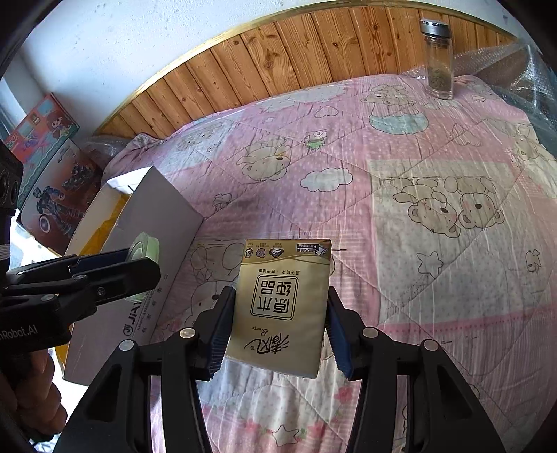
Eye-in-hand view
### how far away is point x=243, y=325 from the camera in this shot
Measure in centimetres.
10.2 cm

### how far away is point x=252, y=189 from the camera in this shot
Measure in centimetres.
31.5 cm

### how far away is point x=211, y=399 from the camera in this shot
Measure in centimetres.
17.2 cm

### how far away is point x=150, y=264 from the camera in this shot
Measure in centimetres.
10.5 cm

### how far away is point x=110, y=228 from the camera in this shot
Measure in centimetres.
34.2 cm

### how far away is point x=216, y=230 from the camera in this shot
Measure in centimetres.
29.5 cm

